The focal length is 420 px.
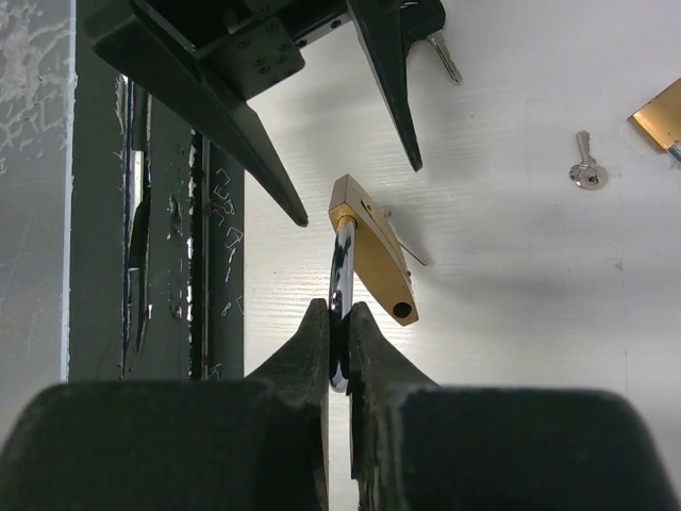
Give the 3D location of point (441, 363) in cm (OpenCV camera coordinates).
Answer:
(6.0, 6.4, 25.7)

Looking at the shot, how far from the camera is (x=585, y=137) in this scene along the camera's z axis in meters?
0.236

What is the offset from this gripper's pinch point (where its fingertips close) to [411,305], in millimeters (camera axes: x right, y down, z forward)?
(32, 2, 47)

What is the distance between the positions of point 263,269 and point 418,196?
4.69 inches

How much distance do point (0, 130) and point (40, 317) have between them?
0.180m

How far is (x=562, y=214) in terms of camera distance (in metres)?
0.240

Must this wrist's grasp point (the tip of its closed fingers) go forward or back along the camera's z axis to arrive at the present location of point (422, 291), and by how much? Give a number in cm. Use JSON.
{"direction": "forward", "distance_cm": 11.3}

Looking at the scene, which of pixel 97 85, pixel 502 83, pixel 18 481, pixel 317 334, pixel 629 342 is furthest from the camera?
pixel 97 85

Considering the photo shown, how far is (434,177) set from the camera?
0.863 feet

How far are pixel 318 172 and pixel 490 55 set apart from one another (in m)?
0.130

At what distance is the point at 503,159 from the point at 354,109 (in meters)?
0.103

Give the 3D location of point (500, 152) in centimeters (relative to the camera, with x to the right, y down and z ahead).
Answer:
(9.5, -6.5, 25.2)

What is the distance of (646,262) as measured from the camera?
0.743ft

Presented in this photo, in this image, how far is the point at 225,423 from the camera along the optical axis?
0.032 meters

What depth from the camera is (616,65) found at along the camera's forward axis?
0.235 metres

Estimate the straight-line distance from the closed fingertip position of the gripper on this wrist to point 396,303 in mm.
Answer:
51

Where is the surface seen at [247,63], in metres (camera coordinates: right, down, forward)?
(-0.046, -0.094, 0.196)

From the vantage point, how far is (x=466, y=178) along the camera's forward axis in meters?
0.257

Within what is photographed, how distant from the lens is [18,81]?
14.76 inches

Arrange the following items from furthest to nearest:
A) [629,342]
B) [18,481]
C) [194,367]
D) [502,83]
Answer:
[194,367] > [502,83] > [629,342] > [18,481]

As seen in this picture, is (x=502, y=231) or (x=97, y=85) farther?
(x=97, y=85)

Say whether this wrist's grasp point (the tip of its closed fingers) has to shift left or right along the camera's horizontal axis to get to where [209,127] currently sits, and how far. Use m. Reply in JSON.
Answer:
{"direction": "left", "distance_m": 0.057}

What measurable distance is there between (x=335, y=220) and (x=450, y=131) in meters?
0.129

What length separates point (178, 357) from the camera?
313 millimetres

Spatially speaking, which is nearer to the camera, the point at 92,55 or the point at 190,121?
the point at 190,121

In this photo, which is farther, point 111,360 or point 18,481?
point 111,360

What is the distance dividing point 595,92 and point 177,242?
29.6 cm
